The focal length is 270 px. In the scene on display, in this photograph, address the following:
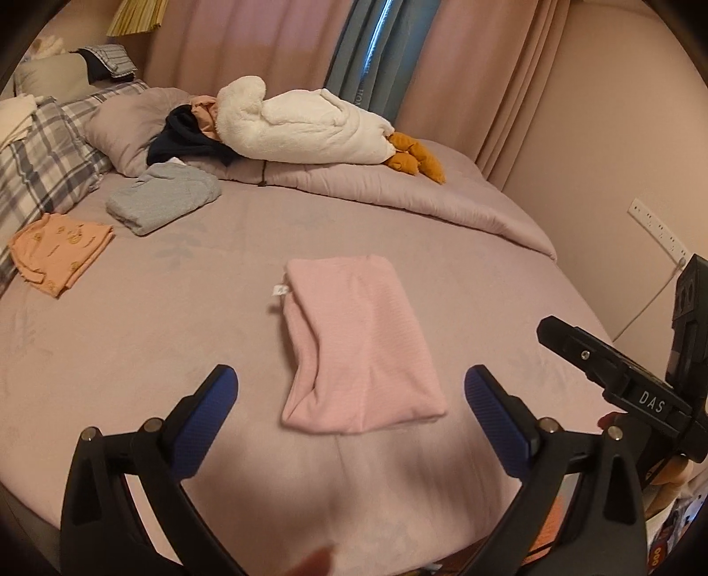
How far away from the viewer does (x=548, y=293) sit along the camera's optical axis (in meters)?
0.651

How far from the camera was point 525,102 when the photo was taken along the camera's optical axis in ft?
3.778

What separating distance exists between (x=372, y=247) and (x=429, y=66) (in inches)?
48.88

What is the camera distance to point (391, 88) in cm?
109.9

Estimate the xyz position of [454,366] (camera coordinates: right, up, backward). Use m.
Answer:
(0.148, -0.111, -0.375)

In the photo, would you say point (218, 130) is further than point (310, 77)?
No

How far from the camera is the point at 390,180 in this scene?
0.698 metres

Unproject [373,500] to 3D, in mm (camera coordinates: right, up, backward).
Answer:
(19, -210, -213)

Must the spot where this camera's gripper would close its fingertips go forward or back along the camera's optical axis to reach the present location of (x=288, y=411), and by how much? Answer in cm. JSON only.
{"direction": "forward", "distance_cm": 10.3}

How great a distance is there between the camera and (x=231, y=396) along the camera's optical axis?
10.3 centimetres

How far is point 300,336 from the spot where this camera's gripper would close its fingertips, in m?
0.156

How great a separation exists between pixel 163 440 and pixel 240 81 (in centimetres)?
72.8

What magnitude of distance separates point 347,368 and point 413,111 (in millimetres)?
1432

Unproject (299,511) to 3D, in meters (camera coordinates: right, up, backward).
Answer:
(-0.051, -0.205, -0.189)

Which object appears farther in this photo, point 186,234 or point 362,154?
point 362,154

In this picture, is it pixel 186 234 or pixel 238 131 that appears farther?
pixel 238 131

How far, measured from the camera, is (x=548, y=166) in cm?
121.7

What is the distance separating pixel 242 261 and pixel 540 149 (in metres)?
1.799

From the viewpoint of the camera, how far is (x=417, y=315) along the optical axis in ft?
1.426

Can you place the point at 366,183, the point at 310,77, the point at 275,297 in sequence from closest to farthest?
the point at 275,297
the point at 366,183
the point at 310,77

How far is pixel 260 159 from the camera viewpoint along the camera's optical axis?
0.606 m

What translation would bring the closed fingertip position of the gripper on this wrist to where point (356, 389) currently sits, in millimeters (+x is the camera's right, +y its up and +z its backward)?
(2, -71, -151)

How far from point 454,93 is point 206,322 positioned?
1.587 m

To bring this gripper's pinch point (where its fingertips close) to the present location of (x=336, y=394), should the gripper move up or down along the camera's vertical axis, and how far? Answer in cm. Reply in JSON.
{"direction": "down", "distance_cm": 7.0}

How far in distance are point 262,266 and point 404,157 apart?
65.0 centimetres

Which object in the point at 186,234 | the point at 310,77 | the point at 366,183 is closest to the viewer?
the point at 186,234

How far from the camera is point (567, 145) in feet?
3.436
